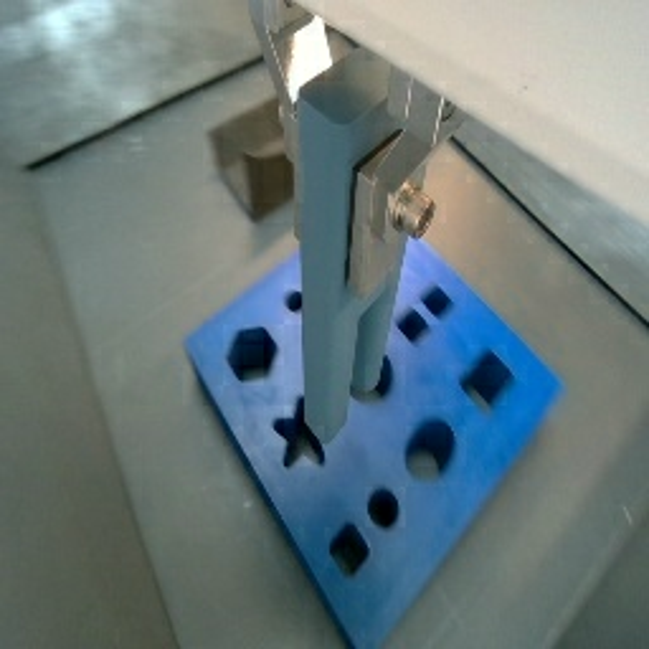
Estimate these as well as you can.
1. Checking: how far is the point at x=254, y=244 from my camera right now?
459 millimeters.
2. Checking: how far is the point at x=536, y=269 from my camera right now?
449 millimeters.
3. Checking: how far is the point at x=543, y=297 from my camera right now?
431 millimeters.
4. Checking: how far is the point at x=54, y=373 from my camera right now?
349 millimeters.
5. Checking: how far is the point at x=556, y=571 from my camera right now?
312 millimeters.
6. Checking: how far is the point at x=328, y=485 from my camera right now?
291 millimeters.
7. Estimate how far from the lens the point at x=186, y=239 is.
461 millimeters.
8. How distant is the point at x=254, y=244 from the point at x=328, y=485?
245 millimeters.
